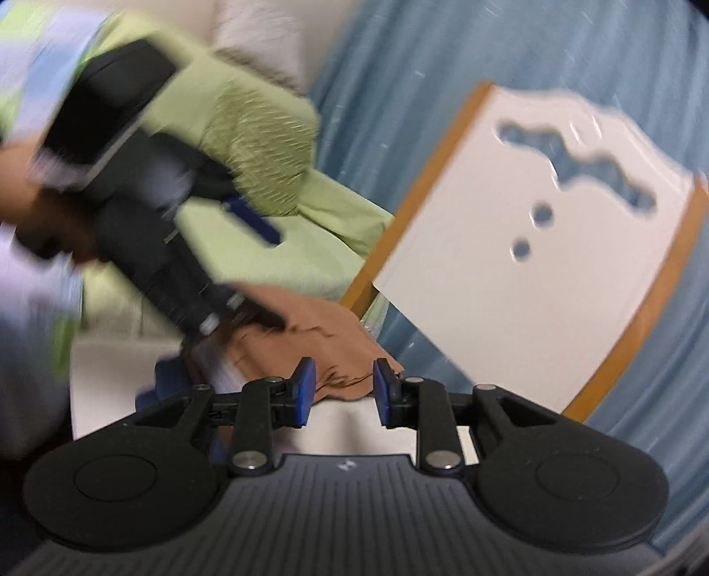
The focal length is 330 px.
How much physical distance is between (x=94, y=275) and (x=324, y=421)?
47.5 centimetres

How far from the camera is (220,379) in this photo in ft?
0.65

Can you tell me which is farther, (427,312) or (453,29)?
(453,29)

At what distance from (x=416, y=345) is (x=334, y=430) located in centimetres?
105.1

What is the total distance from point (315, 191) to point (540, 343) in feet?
3.30

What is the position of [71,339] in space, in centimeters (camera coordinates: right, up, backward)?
(-43.4, -7.7, -37.8)

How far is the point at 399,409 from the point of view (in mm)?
96

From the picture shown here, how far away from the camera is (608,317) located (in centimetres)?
28.1

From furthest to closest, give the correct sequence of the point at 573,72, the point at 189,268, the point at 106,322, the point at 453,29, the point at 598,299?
the point at 453,29 > the point at 573,72 > the point at 106,322 > the point at 598,299 > the point at 189,268

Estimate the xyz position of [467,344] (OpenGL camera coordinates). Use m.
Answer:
(0.152, -0.070, -0.404)

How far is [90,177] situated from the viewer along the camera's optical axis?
12.1cm

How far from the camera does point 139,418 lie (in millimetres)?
66

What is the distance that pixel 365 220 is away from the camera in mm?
1115

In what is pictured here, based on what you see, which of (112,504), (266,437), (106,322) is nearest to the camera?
(112,504)

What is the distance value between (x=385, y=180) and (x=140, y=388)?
46.50 inches

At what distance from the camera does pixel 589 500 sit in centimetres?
3.7

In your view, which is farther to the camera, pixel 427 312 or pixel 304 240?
pixel 304 240

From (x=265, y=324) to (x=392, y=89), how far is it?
4.285 feet

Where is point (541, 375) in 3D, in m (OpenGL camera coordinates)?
(0.221, -0.098, -0.328)

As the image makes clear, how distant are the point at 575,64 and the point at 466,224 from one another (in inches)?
37.84

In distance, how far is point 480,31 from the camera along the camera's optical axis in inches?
36.15

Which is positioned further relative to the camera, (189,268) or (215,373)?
(215,373)

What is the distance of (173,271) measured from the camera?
0.516ft
